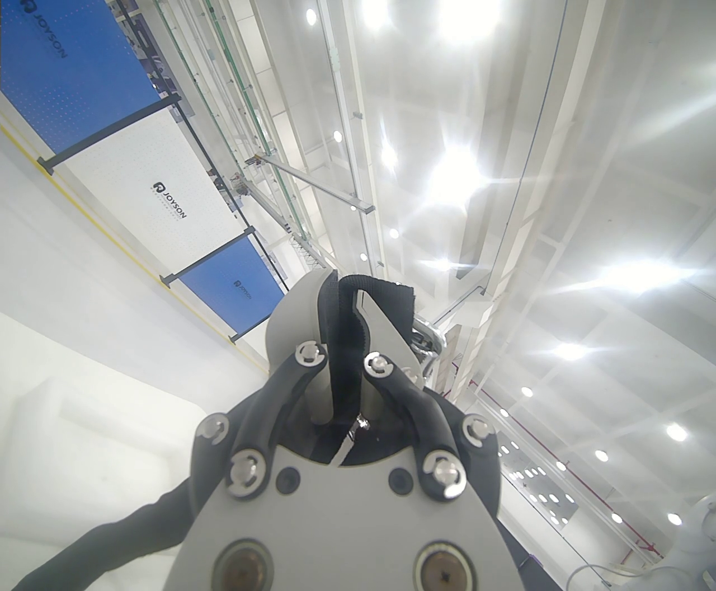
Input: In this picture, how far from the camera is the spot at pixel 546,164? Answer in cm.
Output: 311.7 cm
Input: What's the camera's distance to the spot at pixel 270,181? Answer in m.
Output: 7.161 m
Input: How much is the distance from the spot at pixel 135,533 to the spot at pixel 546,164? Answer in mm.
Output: 4270 mm
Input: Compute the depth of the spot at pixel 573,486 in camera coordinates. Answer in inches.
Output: 248.8 in
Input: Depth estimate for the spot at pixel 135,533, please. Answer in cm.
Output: 6.1 cm
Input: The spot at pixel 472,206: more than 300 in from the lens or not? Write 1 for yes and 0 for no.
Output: 0
